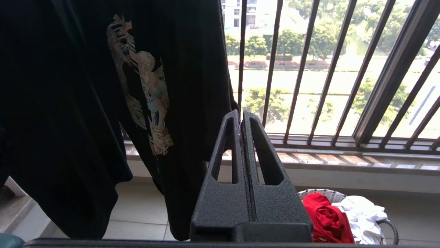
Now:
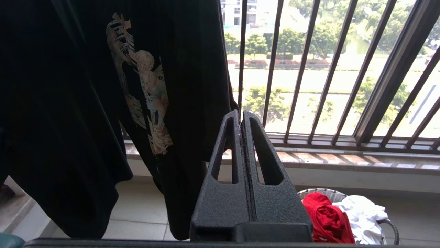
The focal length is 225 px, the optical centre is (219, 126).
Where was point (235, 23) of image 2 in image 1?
[235, 24]
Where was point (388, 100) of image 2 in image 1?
[388, 101]
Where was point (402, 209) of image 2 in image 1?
[401, 210]
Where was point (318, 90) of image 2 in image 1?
[317, 91]
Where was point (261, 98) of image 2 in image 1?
[260, 99]
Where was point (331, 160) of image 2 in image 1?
[331, 160]
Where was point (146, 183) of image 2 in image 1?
[147, 184]
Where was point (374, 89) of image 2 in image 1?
[373, 90]
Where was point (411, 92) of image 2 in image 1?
[410, 92]
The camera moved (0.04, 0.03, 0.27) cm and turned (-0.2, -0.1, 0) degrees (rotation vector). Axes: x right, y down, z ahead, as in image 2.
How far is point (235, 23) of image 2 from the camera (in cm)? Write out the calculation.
Same point in image 1: (235, 24)
Lens distortion: small
With the camera's turn undone = (235, 24) rotated by (0.2, 0.1, 0) degrees = (235, 23)
Disparity in x = 235 − 235 = 0 px, too small to triangulate
Estimated depth ≈ 86.5 cm
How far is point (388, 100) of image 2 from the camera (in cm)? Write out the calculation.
Same point in image 1: (388, 101)
Lens distortion: small
With the camera's turn undone = (388, 101) rotated by (0.2, 0.1, 0) degrees = (389, 100)
Disparity in x = 389 − 388 = 1 px, too small to triangulate
Estimated depth ≈ 101.0 cm
